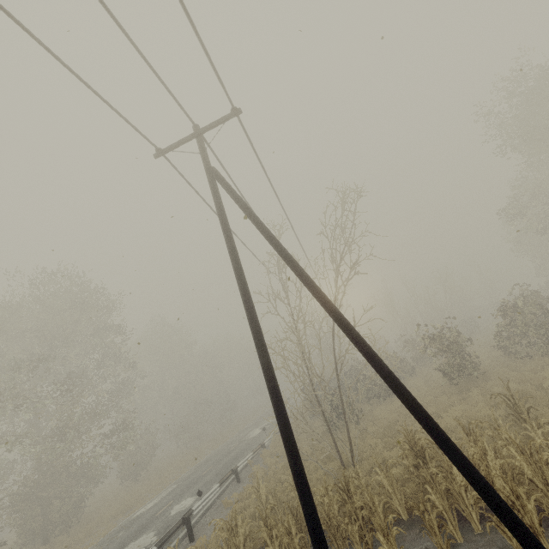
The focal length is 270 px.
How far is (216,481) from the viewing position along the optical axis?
673 inches

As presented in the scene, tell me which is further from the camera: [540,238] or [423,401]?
[540,238]

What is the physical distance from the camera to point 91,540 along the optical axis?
1639 cm

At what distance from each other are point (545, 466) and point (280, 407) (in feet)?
18.9

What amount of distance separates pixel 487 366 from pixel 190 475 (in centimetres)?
2242

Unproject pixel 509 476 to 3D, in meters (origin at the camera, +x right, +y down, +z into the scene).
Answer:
(4.55, 3.92, 5.32)

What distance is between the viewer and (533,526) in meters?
5.09

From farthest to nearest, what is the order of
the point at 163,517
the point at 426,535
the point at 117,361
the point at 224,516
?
the point at 117,361
the point at 163,517
the point at 224,516
the point at 426,535

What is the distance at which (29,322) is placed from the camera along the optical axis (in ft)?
65.7

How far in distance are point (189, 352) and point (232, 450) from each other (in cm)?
2001

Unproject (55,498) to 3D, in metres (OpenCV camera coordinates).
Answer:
(-15.93, 16.31, 19.95)

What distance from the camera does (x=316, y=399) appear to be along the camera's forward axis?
12297 millimetres

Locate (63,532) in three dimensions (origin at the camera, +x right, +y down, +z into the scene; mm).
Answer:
(-14853, 18106, 19281)

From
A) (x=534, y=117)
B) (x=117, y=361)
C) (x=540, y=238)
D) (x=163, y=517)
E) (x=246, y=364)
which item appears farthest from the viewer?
(x=246, y=364)

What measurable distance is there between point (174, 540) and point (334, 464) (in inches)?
293

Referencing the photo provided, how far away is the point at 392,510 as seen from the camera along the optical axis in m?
8.38

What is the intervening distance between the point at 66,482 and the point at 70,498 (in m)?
1.22

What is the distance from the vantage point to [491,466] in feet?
20.8

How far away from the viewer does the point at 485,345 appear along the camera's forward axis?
2475cm

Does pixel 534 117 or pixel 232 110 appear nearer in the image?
pixel 232 110

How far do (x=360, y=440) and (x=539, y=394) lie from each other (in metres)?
8.08

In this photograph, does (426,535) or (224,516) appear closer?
(426,535)
